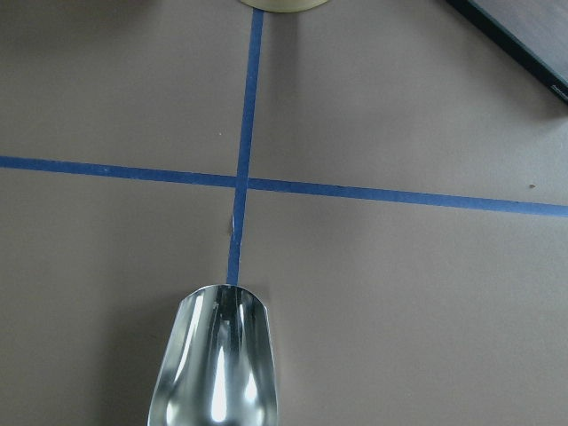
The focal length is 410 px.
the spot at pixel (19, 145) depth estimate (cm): 35.9
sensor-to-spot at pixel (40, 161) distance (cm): 35.8
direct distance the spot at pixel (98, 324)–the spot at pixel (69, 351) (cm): 3.2
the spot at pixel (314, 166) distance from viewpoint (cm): 36.6
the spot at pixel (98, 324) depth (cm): 35.1
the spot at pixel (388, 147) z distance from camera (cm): 36.9
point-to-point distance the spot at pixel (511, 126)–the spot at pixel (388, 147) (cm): 11.6
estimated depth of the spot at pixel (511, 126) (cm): 37.4
